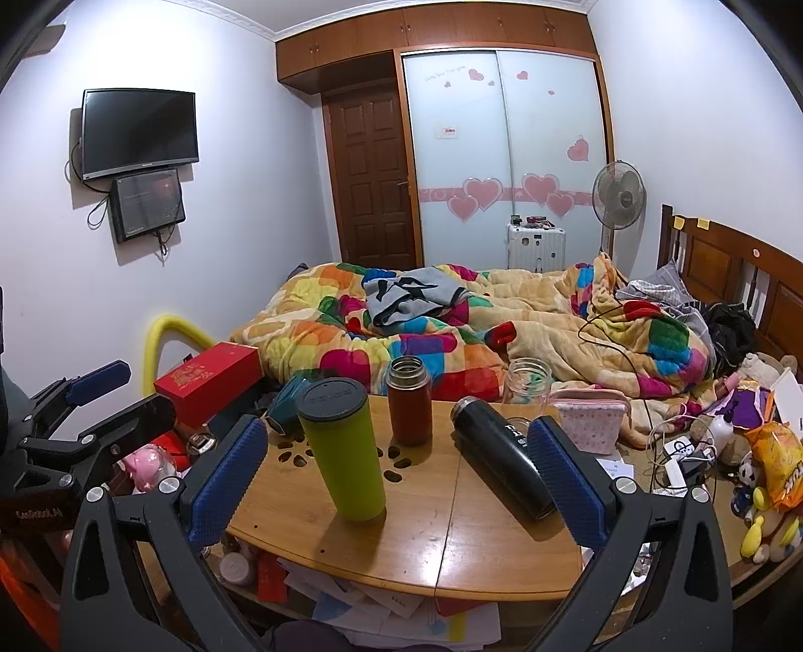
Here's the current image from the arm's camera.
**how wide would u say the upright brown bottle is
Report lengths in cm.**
5.8 cm

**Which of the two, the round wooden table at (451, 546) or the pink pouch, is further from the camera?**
the pink pouch

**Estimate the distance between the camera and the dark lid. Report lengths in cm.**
26.3 cm

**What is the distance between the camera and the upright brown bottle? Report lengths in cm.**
40.2 cm

